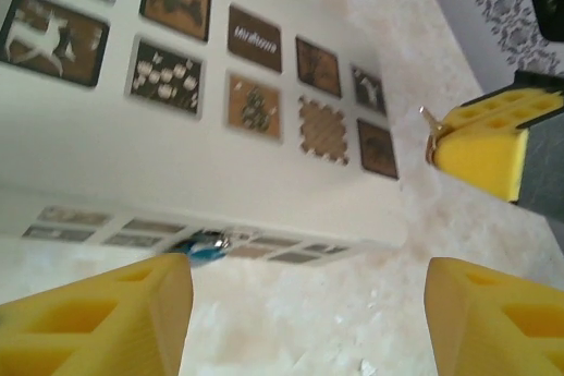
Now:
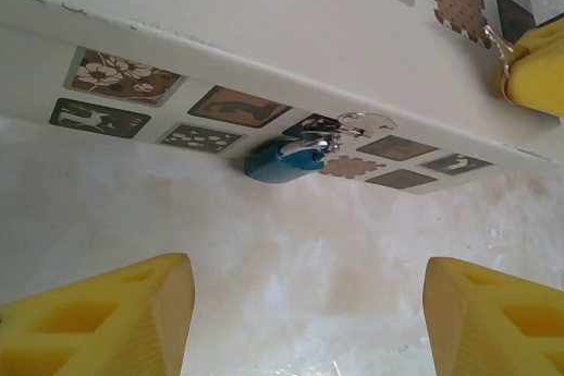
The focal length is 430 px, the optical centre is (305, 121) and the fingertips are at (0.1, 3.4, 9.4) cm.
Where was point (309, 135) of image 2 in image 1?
[210, 238]
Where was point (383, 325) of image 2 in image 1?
[265, 372]
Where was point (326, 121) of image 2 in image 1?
[217, 231]
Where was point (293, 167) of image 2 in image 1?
[200, 258]
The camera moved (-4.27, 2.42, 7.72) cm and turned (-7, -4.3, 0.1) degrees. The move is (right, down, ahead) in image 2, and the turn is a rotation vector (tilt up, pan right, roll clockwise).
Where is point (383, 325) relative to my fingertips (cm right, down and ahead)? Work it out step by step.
Same point in image 1: (265, 372)
Lens distortion: small
Without the rotation = (265, 372) rotated by (7, 4.3, -0.1) degrees = (299, 305)
Shift in x = 299 - 383 = -84 px
Pixels from centre = 299 - 305 = -6 px
Depth = (focal length · move right - pixels from centre · move ahead) / shift = (430 · (-4.27) - (-6) · 7.72) / (-84) = (-1836.1 - (-46.32)) / (-84) = -1789.78 / (-84) = 21.3 cm
Right of the camera = (x - centre x) · depth / focal length = (383 - 305) · 21.3 / 430 = 3.9 cm
Down from the camera = (y - centre y) · depth / focal length = (325 - 121) · 21.3 / 430 = 10.1 cm
From the fingertips = (right, down, depth) - fingertips = (3.9, 10.1, 21.3) - (0.1, 3.4, 9.4) = (3.8, 6.7, 11.9) cm
Would the fingertips close on that exact spot? no
